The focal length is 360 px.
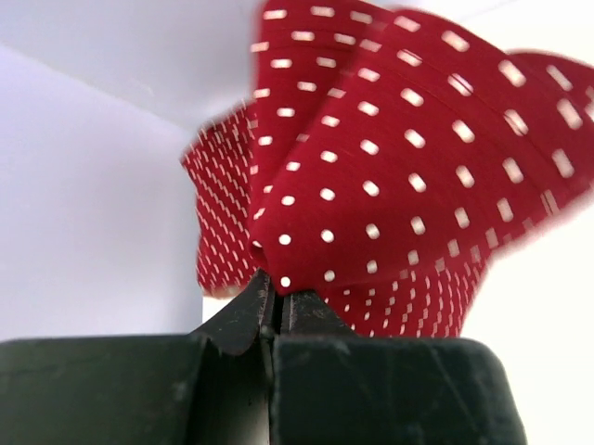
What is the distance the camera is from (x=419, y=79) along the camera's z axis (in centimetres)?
11.9

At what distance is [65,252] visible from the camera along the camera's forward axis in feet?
1.259

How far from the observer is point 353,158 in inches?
4.77

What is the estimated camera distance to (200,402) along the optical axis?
0.124ft

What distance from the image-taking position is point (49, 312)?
365 millimetres

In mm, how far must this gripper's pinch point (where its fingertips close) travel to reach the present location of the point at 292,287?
42

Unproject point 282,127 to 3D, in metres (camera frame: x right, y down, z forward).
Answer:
(-0.006, -0.038, 0.138)

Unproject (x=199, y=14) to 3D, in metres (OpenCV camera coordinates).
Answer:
(-0.090, -0.191, 0.322)

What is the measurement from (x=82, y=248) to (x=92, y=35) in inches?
8.63

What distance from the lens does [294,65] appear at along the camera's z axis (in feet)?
0.444

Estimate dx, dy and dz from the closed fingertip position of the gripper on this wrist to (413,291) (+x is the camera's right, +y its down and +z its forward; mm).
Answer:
(61, 14, 25)

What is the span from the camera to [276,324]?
85 mm

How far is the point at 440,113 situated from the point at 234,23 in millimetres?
286

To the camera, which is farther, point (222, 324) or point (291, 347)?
point (222, 324)

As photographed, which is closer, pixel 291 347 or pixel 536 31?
pixel 291 347

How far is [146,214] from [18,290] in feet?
0.533

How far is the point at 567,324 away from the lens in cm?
26.2

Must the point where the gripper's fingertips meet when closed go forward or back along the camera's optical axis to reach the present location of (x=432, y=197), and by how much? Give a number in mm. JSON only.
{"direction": "back", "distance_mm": 29}

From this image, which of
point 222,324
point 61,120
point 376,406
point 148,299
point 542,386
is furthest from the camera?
point 148,299

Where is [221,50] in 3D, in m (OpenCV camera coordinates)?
(-0.081, -0.183, 0.372)

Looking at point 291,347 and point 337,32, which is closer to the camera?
point 291,347

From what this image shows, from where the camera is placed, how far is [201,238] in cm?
39.2

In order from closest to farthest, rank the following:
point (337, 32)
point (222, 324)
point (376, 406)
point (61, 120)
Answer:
point (376, 406), point (222, 324), point (337, 32), point (61, 120)

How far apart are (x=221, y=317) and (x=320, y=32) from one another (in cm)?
10.8

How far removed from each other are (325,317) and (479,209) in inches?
2.79

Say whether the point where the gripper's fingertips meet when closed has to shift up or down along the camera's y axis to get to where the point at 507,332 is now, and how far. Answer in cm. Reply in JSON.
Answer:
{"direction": "down", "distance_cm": 6.6}

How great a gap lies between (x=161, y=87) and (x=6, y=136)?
16.7cm
